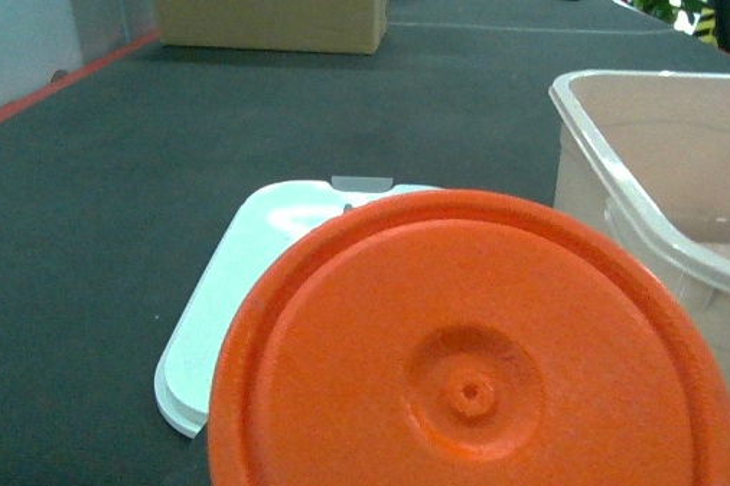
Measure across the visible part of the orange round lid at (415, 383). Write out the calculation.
Actual size ≈ 5.6 cm
Opposite edges: (214, 383), (723, 383)
Size in the image = 723 - 214 = 509 px
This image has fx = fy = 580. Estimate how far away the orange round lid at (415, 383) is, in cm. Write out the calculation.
Distance from the camera = focal length × actual size / size in the image = 580 × 5.6 / 509 = 6.4 cm
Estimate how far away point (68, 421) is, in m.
0.367
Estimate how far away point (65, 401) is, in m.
0.380
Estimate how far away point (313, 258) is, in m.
0.067
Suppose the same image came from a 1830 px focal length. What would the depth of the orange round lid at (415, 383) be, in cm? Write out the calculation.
Distance from the camera = focal length × actual size / size in the image = 1830 × 5.6 / 509 = 20.1 cm
